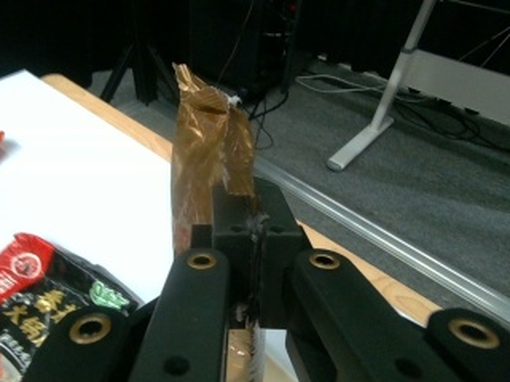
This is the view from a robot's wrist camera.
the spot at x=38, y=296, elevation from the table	1.6 centimetres
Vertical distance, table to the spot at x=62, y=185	0.0 centimetres
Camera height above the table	32.2 centimetres
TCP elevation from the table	23.7 centimetres
